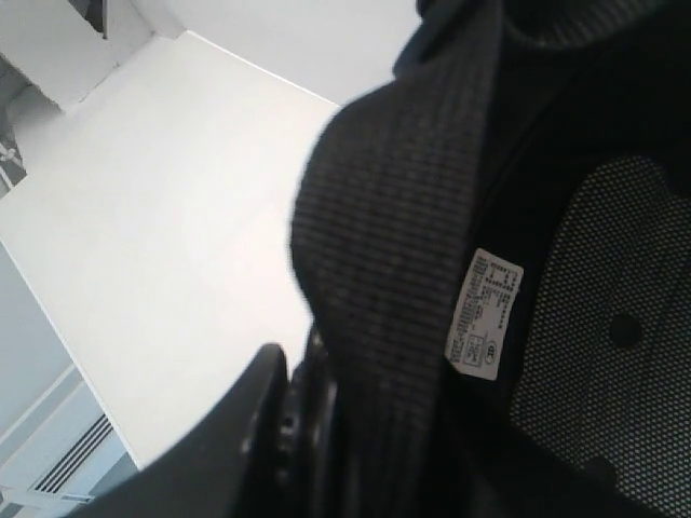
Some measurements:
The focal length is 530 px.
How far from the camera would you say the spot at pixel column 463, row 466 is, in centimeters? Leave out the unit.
7.0

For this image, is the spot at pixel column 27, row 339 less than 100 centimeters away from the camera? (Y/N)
N

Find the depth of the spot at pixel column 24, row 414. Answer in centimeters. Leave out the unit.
249.4

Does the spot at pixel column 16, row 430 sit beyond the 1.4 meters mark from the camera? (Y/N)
Y

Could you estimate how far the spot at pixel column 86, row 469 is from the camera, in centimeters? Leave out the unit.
290.8

